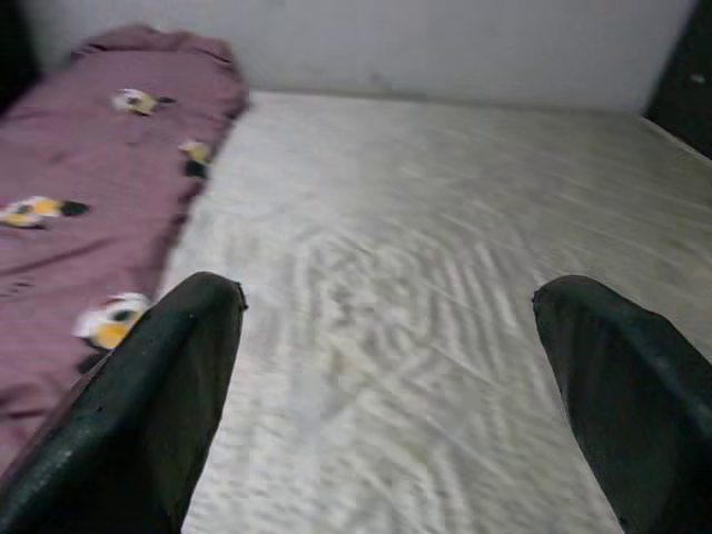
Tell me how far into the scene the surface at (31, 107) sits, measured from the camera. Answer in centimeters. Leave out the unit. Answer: 102.2
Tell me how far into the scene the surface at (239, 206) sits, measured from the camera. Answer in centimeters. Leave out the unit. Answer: 83.0
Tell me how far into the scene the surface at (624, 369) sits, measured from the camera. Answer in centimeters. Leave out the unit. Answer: 7.3
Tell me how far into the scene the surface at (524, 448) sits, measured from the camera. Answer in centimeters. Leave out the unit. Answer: 48.1
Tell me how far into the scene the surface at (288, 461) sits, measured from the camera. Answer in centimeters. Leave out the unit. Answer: 45.4
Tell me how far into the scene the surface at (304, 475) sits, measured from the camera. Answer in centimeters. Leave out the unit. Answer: 44.3
